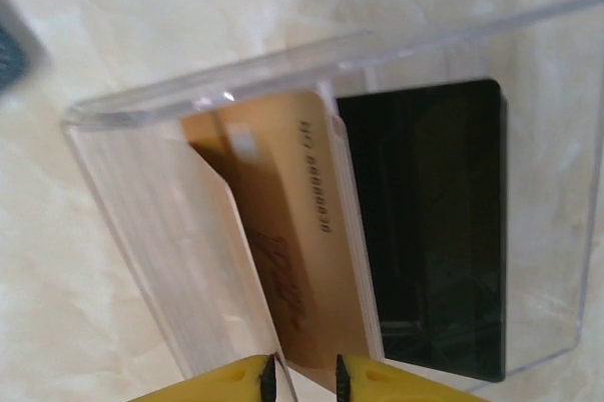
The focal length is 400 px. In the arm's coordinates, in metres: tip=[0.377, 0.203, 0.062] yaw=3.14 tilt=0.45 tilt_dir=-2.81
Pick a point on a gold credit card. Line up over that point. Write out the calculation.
Gold credit card: pixel (294, 211)
Where the gripper would land: (263, 312)
Gap right in the image ~ 0.001 m
Gap up in the image ~ 0.038 m
Image right, in the arm's axes = (cos(yaw), sin(yaw)) = (cos(3.14), sin(3.14)) = (-1.000, 0.002)
Image up, in the arm's axes = (-sin(yaw), cos(yaw)) = (-0.002, -1.000)
Move = gap right * image right + gap up * image up = 0.001 * (-1.000, 0.002) + 0.038 * (-0.002, -1.000) = (-0.001, -0.038) m
Target = tip + move = (0.377, 0.203) + (-0.001, -0.038) = (0.376, 0.165) m
Distance to move = sqrt((-0.001)**2 + (-0.038)**2) = 0.038 m
Lined up before the move (within 0.02 m)? 0.038 >= 0.02, so no
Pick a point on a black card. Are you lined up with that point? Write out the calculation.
Black card: pixel (425, 221)
Where the gripper would land: (263, 312)
Gap right in the image ~ 0.034 m
Gap up in the image ~ 0.033 m
Image right, in the arm's axes = (cos(yaw), sin(yaw)) = (cos(3.14), sin(3.14)) = (-1.000, 0.002)
Image up, in the arm's axes = (-sin(yaw), cos(yaw)) = (-0.002, -1.000)
Move = gap right * image right + gap up * image up = 0.034 * (-1.000, 0.002) + 0.033 * (-0.002, -1.000) = (-0.034, -0.033) m
Target = tip + move = (0.377, 0.203) + (-0.034, -0.033) = (0.343, 0.170) m
Distance to move = sqrt((-0.034)**2 + (-0.033)**2) = 0.047 m
Lined up (within 0.02 m)? 0.047 >= 0.02, so no
